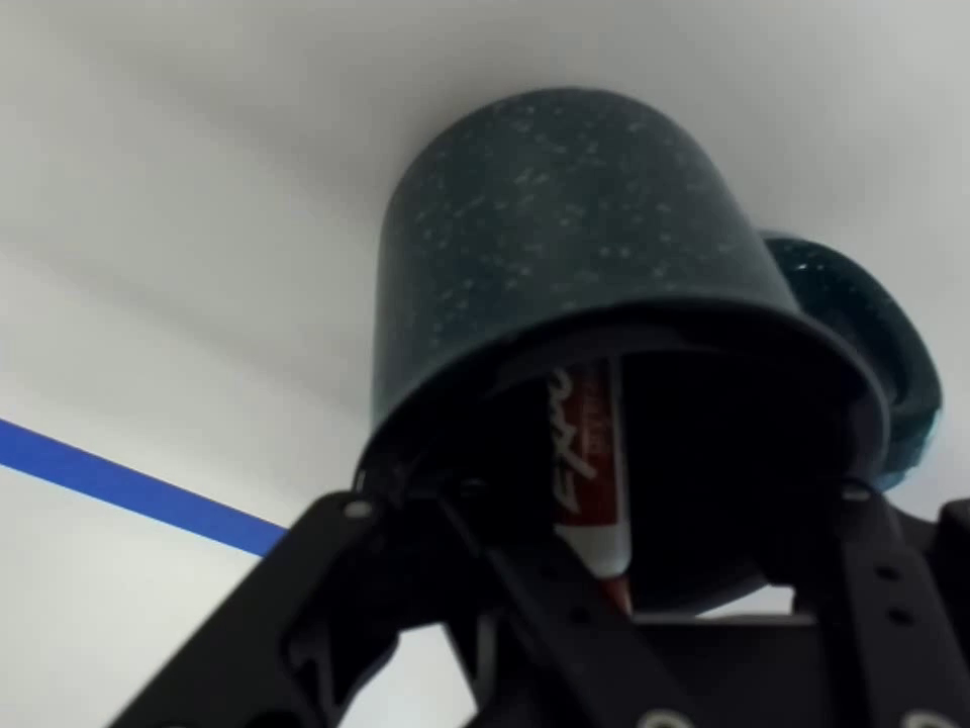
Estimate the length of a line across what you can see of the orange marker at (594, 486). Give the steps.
Physical size ≈ 1.4 cm
Opposite edges: (551, 489), (626, 485)
Apparent size = √((626 - 551)² + (489 - 485)²) = 75 px
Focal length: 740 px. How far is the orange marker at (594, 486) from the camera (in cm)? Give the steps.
Distance = focal length · physical size / apparent size = 740 · 1.4 / 75 = 13.8 cm
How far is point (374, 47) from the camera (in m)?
0.166
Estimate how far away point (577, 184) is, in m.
0.139
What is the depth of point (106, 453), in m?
0.256
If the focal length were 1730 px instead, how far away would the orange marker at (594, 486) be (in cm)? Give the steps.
Distance = focal length · physical size / apparent size = 1730 · 1.4 / 75 = 32.3 cm
